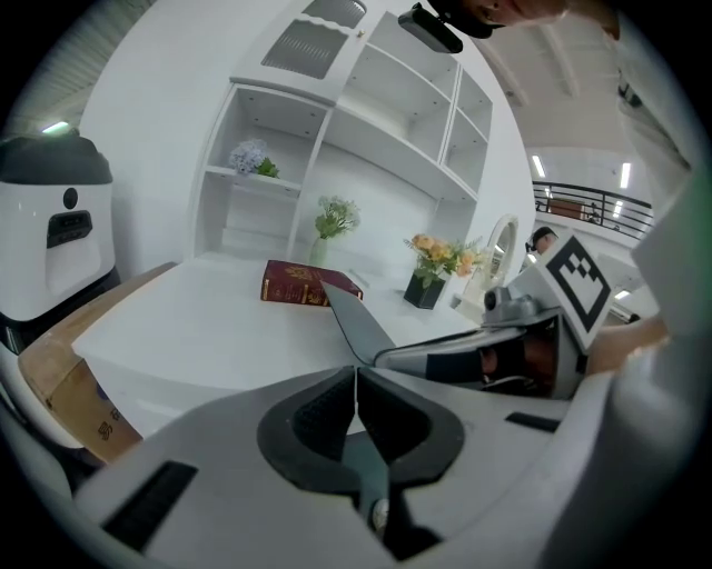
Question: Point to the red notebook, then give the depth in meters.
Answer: (309, 282), 0.352 m

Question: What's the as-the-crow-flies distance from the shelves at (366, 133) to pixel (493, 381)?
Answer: 0.652 m

